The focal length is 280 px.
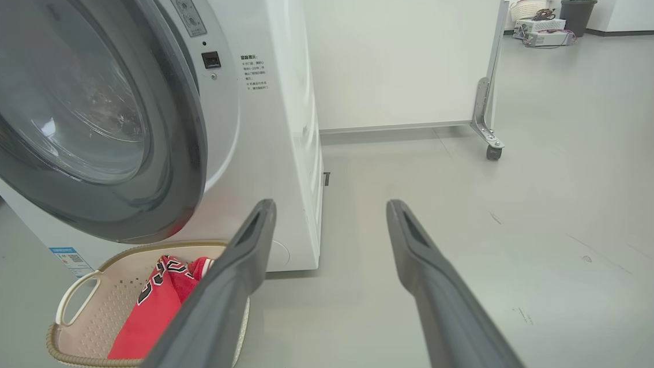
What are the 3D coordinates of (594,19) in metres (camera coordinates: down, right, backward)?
(-1.360, 2.203, -2.324)

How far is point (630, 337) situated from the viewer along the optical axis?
1.463 feet

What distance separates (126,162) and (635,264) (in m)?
1.014

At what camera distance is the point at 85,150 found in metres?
0.475

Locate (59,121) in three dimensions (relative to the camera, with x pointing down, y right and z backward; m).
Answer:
(-0.108, -0.461, -0.466)

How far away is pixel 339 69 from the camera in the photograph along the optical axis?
38.39 inches

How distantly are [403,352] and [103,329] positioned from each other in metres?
0.544

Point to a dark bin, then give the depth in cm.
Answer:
(577, 15), 230.3 cm

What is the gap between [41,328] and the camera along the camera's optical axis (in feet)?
1.859

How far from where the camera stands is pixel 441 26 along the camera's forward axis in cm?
89.5

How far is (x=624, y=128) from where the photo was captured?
105.2cm

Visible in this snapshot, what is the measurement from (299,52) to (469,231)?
0.579 m

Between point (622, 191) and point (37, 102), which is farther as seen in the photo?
point (622, 191)

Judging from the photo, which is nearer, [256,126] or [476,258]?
[256,126]

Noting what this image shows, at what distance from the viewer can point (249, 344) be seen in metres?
0.508

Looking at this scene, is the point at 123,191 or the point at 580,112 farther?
the point at 580,112

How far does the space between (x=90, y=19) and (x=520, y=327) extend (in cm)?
75.4

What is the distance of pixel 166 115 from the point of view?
0.301 metres
